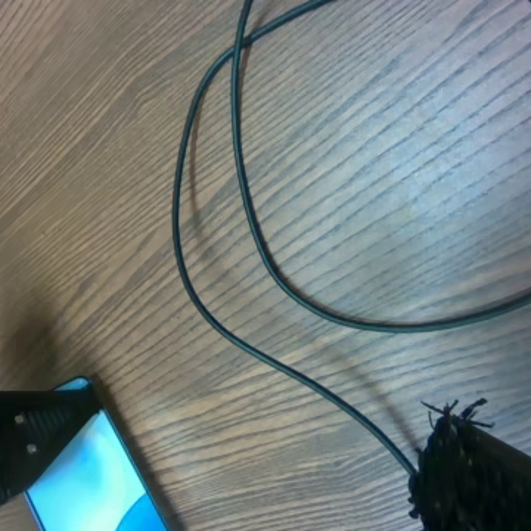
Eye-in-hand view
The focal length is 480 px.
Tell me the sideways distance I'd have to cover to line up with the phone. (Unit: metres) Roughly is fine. 0.08 to the left
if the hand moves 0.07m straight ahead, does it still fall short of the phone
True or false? true
